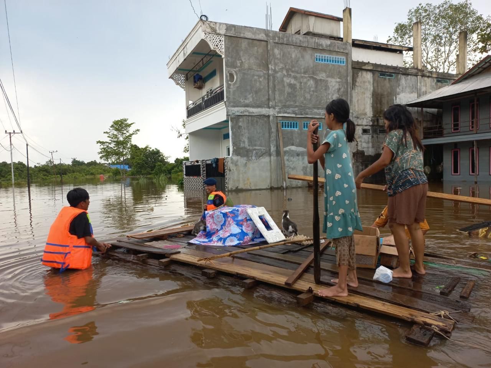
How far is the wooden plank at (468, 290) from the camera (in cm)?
305.5
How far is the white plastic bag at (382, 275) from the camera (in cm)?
330.3
